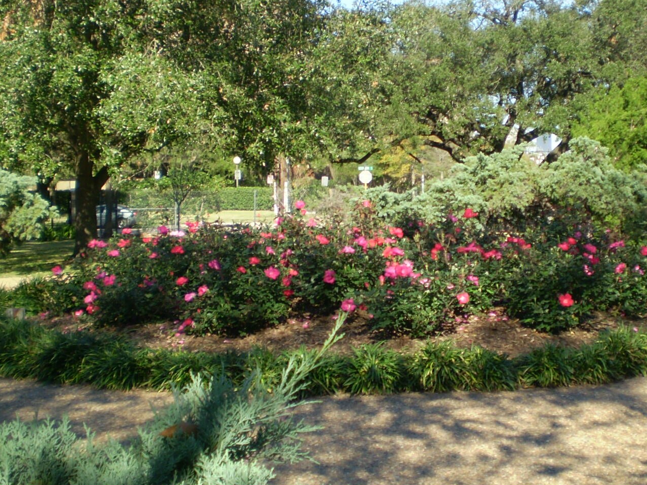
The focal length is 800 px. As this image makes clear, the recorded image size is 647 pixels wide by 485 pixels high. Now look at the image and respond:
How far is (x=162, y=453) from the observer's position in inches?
94.3

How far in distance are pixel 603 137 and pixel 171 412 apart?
36.0 ft

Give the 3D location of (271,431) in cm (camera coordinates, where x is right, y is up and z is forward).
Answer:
(-16, -61, 264)

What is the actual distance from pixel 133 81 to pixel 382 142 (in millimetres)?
15889

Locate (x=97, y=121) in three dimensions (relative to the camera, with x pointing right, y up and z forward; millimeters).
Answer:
(-3929, 2121, 14293)

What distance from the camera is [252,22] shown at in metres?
12.9

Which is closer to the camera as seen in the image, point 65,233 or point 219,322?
point 219,322

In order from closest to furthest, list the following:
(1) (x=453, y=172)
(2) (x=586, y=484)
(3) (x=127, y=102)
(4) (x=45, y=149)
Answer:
(2) (x=586, y=484) → (1) (x=453, y=172) → (3) (x=127, y=102) → (4) (x=45, y=149)

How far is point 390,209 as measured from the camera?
883cm

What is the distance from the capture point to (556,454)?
4636 mm

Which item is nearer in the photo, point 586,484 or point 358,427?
point 586,484

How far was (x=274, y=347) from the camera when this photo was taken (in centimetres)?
723

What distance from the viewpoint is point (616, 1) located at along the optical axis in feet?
92.3

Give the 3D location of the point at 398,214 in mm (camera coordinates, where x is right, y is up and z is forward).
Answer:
(832, 313, 8833)

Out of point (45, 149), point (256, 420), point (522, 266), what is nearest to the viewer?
point (256, 420)

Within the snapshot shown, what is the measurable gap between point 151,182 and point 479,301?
39.4 feet

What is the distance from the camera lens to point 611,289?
24.4 ft

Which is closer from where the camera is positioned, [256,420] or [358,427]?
[256,420]

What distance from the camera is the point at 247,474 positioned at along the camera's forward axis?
2.36m

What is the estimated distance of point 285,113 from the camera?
13.4m

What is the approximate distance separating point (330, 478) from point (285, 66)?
9740 millimetres

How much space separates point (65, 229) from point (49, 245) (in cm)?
374

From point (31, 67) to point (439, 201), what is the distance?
277 inches
